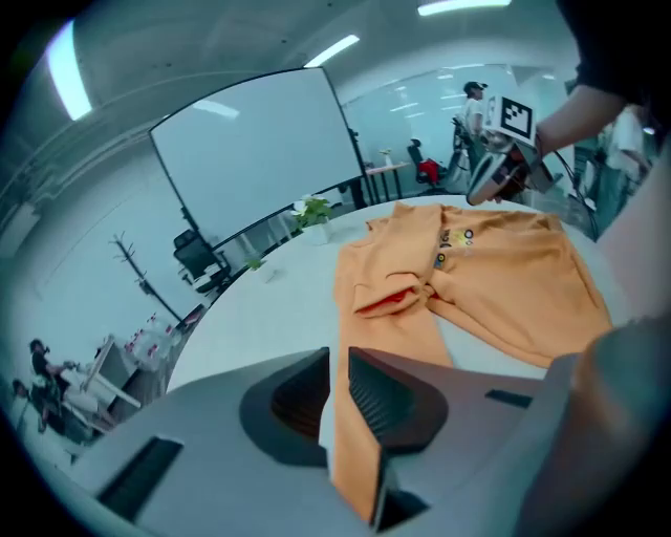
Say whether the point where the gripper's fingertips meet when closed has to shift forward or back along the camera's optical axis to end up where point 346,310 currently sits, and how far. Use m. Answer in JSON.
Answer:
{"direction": "forward", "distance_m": 0.102}

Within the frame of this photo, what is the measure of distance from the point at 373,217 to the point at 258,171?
773mm

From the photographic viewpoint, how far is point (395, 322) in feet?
0.574

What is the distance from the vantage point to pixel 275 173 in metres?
0.846

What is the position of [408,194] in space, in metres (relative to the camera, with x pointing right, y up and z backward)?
(1.608, 1.706, -3.129)

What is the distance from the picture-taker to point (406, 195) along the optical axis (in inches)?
123.25

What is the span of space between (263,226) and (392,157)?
10.013ft

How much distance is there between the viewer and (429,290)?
0.577 feet

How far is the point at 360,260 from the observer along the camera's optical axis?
26.0 centimetres

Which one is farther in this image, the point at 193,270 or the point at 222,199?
the point at 193,270

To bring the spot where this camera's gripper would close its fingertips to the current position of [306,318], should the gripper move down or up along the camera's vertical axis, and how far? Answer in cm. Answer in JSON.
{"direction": "down", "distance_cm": 2.5}

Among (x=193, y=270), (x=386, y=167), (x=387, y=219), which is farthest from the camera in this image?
(x=386, y=167)

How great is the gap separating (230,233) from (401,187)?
350.4 centimetres

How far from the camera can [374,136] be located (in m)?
2.708

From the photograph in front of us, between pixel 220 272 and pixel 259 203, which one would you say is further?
pixel 220 272

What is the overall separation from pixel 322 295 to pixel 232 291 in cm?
34.6

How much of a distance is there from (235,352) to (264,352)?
0.073 metres

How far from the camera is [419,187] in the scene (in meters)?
2.902

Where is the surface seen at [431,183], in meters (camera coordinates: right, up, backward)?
(1.745, 1.616, -2.411)

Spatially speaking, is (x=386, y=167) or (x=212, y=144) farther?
(x=386, y=167)

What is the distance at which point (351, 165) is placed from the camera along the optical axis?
1.023 meters

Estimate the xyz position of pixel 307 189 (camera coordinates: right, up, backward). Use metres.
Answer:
(-0.188, 0.545, -0.971)

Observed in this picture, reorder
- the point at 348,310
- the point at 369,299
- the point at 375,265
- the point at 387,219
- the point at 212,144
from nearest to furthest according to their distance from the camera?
the point at 369,299, the point at 348,310, the point at 375,265, the point at 387,219, the point at 212,144

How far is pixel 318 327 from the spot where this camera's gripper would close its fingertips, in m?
0.127

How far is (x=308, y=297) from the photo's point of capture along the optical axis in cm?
29.7

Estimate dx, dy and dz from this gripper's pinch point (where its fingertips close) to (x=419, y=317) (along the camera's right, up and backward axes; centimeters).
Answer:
(8.5, 0.2, -4.9)

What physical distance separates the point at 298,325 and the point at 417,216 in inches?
14.72
